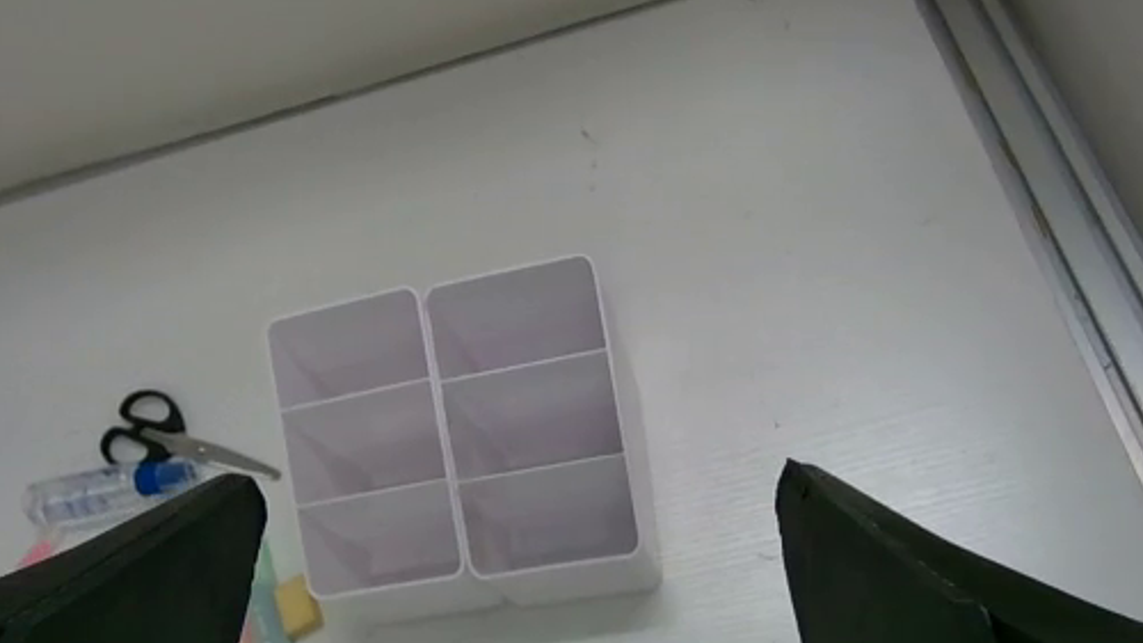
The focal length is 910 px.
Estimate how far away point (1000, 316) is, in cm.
53.9
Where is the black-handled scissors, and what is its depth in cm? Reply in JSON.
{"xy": [161, 435], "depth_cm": 66.5}
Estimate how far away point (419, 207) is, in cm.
70.6
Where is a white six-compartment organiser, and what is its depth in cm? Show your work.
Position in the image: (465, 447)
Endpoints: (292, 476), (639, 418)
Size in pixels = √((639 - 292)² + (476 - 418)²) = 352 px
Physical size ≈ 20.0 cm
Depth = focal length × physical size / size in pixels = 910 × 20.0 / 352 = 51.7 cm
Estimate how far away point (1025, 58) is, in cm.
63.4
